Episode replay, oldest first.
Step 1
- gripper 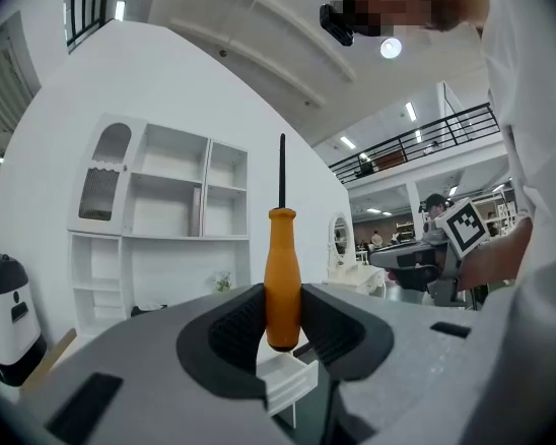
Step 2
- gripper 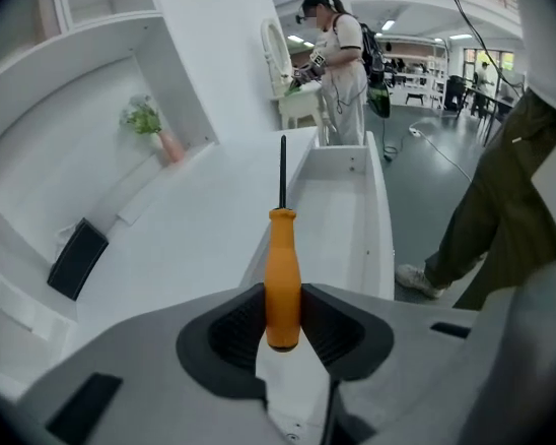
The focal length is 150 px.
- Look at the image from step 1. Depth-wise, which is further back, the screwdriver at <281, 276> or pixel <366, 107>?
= pixel <366, 107>
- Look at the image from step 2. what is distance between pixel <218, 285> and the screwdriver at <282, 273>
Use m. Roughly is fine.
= 0.1
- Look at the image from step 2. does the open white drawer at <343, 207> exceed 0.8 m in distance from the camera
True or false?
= False.
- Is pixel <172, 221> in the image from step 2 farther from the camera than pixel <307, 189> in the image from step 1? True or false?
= False.
